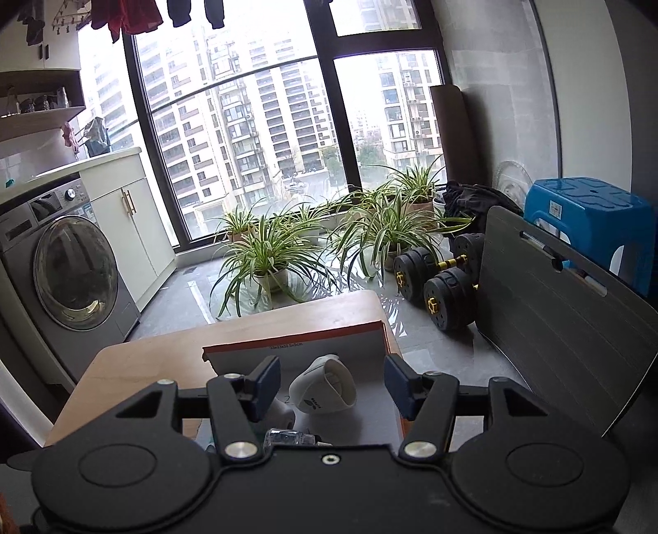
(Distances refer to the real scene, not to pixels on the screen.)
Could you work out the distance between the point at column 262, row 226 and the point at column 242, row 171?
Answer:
2.6 ft
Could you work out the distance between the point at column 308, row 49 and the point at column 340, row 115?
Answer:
1.6 ft
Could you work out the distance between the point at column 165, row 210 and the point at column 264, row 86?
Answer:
3.3 ft
